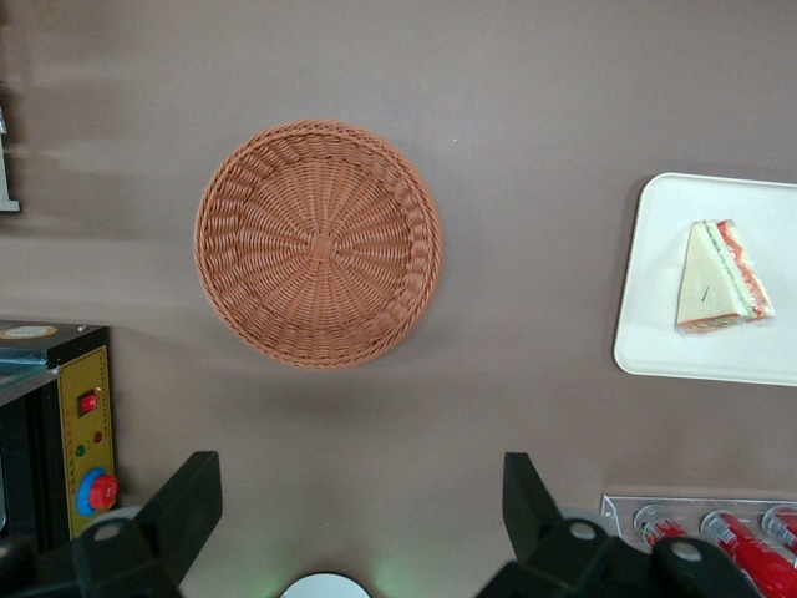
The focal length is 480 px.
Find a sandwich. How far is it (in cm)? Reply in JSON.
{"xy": [721, 277], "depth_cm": 56.3}
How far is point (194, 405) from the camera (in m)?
0.66
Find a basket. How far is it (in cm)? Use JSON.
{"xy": [318, 243], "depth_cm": 61.0}
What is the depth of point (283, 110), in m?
0.59
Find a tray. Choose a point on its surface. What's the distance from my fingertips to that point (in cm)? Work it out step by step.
Where the fingertips would meet: pixel (366, 460), depth ≈ 16.3 cm
Tray: pixel (660, 313), depth ≈ 64.3 cm
Ahead = object depth - fingertip depth = 64.3 - 16.3 = 48.0 cm
Right of the fingertips ≈ 35.8 cm
Down from the fingertips ≈ -4.2 cm
Total distance = sqrt(ahead^2 + right^2 + down^2) = sqrt(48.0^2 + 35.8^2 + (-4.2)^2) = 60.0 cm
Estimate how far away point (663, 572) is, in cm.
9.2
